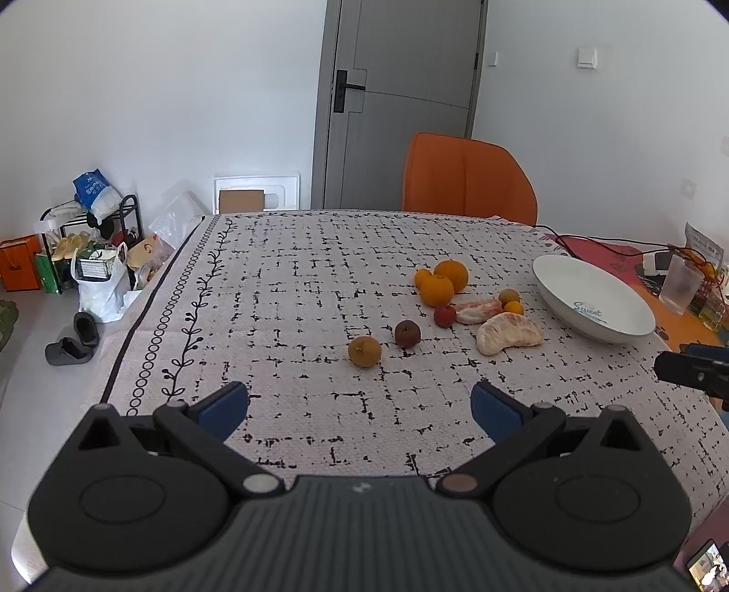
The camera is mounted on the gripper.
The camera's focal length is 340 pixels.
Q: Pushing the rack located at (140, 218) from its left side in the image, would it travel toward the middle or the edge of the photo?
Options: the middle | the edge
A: the middle
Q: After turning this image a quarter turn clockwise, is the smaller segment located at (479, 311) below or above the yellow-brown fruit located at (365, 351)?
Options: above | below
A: below
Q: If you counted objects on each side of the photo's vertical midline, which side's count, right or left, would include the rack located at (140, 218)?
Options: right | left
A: left
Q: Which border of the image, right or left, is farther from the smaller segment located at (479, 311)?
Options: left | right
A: left
